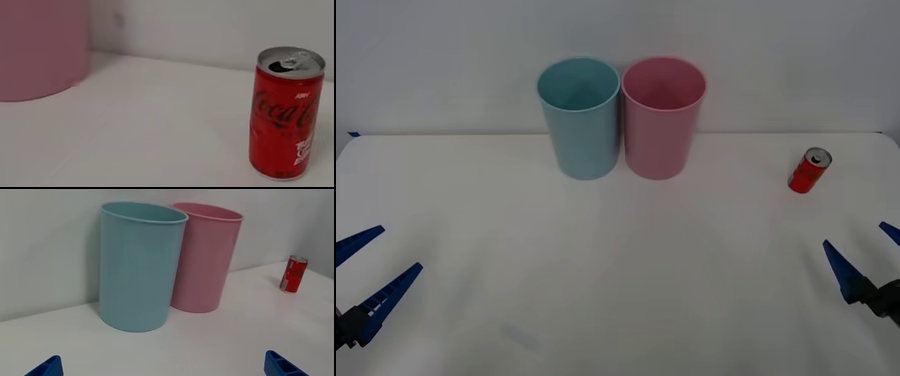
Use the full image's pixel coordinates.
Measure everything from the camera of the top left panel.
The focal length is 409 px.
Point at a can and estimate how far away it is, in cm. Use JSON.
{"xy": [286, 114], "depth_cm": 30.4}
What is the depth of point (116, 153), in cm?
37.3
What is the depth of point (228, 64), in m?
0.519
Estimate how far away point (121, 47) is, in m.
0.551
